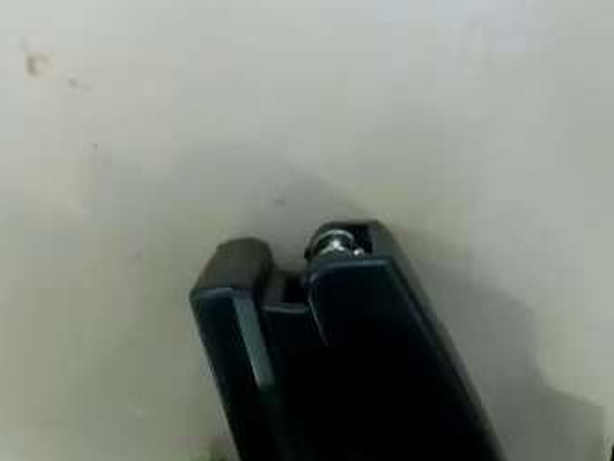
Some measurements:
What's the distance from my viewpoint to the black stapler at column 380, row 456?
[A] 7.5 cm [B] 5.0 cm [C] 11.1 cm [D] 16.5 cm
[C] 11.1 cm
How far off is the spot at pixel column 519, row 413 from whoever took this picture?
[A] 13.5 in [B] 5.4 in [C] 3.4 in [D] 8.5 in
[B] 5.4 in
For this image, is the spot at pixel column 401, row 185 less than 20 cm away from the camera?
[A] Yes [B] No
[A] Yes
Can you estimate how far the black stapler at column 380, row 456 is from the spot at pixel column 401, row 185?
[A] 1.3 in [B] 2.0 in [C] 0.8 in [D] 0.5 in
[B] 2.0 in
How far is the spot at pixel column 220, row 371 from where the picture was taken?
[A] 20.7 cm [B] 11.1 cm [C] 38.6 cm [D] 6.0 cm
[B] 11.1 cm
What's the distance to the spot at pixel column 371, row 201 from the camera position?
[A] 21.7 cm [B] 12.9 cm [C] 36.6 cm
[B] 12.9 cm
